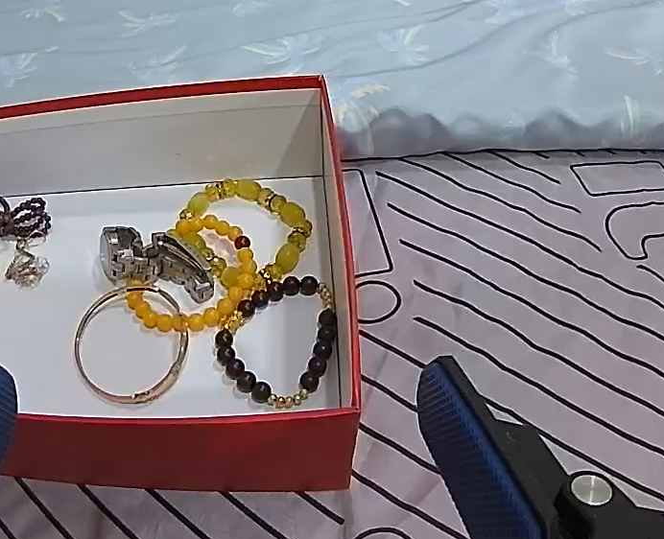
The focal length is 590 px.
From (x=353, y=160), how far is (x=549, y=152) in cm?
12.4

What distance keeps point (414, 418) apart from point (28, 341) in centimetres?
18.1

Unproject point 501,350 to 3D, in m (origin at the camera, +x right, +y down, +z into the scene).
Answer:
(0.076, 0.037, 0.258)

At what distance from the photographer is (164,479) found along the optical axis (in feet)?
0.673

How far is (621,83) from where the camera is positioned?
0.349 meters

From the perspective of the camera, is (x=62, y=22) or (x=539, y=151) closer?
(x=539, y=151)

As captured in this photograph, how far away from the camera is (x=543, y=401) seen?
0.790ft

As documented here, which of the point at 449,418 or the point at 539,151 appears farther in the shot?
the point at 539,151

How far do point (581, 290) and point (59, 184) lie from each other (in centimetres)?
29.3

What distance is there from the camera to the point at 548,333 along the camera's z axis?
0.864ft

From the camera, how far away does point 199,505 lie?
0.697 ft

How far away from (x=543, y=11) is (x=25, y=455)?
44.1cm

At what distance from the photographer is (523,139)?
331 millimetres

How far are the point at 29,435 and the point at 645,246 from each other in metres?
0.304

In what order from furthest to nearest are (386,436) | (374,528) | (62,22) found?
(62,22) → (386,436) → (374,528)

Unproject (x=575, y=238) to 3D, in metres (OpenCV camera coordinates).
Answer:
(0.131, -0.014, 0.300)

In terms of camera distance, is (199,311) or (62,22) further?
(62,22)

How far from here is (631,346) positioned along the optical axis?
0.840 feet

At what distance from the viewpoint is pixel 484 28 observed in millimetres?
382

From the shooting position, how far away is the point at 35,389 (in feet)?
0.792

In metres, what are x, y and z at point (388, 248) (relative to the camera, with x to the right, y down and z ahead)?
(0.028, -0.010, 0.298)

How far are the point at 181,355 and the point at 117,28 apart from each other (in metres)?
0.271

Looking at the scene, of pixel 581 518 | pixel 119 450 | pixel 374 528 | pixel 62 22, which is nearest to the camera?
pixel 581 518
